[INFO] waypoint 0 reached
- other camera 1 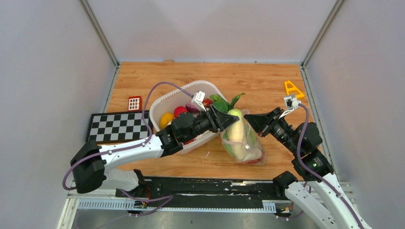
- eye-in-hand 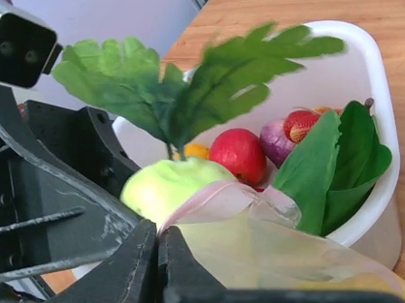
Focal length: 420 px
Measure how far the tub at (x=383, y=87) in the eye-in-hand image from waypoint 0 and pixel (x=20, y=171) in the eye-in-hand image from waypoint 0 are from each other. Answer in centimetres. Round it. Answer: 30 centimetres
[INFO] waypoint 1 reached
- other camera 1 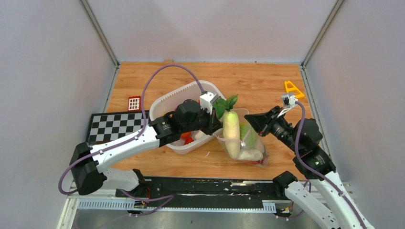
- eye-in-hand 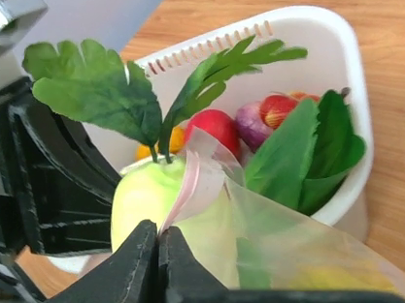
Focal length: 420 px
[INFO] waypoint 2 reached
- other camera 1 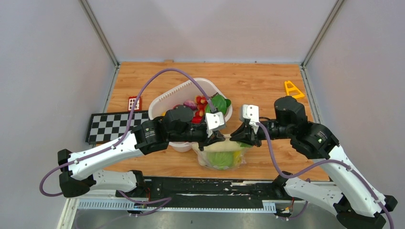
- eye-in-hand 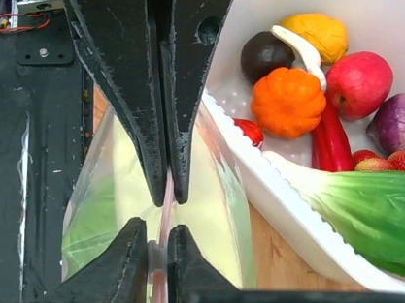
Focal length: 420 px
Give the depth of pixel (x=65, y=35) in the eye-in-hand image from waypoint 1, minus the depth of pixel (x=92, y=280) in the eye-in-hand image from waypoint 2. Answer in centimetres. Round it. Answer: 77 centimetres
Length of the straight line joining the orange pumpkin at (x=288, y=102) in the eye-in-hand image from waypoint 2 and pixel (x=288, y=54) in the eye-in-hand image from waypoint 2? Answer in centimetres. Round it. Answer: 7 centimetres
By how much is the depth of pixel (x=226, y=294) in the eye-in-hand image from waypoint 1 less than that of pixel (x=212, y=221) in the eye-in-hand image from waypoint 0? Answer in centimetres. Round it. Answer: 14 centimetres
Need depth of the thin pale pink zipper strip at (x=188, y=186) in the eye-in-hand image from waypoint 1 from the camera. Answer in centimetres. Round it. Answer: 17 centimetres
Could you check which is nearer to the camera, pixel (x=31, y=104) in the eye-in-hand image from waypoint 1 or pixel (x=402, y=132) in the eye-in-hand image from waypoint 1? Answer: Pixel (x=31, y=104) in the eye-in-hand image from waypoint 1
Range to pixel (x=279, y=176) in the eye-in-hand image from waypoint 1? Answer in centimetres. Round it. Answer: 34 centimetres
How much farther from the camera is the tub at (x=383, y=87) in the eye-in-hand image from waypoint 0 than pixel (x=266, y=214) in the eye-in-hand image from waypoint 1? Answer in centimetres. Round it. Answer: 17 centimetres
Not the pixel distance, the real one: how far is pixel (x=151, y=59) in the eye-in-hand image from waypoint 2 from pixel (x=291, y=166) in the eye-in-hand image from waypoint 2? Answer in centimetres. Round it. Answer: 33 centimetres
